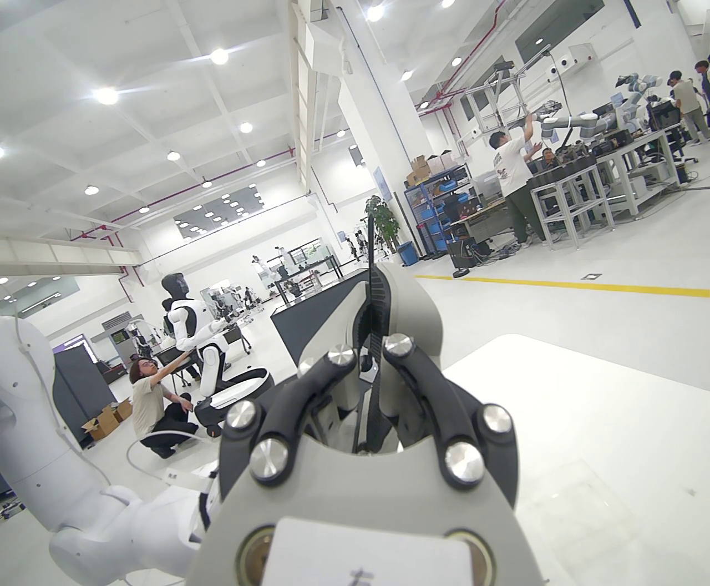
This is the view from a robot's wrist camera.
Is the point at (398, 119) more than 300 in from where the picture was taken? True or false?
false
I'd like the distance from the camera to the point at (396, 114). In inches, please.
roughly 170.6 in
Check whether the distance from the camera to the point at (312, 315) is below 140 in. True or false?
true
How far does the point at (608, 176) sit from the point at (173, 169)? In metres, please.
roughly 6.864 m
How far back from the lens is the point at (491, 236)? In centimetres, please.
roughly 404.0 cm
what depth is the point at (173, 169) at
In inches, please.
roughly 192.8 in
